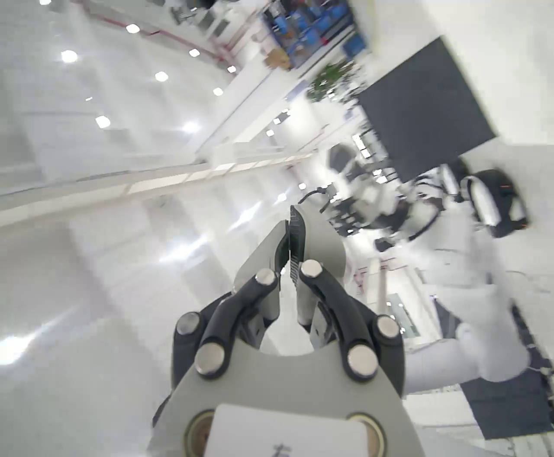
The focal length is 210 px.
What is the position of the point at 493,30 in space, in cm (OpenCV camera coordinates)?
(34.4, -29.8, 28.9)

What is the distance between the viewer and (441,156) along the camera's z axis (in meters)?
1.35

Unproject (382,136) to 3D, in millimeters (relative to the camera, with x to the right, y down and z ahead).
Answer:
(732, -566, 1472)

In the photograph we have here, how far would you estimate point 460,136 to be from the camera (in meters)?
1.26

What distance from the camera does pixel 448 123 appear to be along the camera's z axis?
50.02 inches

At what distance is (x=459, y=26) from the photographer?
1.200 ft

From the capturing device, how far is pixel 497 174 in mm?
1811

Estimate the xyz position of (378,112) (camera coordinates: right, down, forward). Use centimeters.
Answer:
(68.4, -72.2, 143.3)

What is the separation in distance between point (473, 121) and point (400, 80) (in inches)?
20.50

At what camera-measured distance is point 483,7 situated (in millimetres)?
277

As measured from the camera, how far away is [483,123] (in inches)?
46.71

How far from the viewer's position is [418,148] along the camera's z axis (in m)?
1.40

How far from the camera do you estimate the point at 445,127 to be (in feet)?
4.21
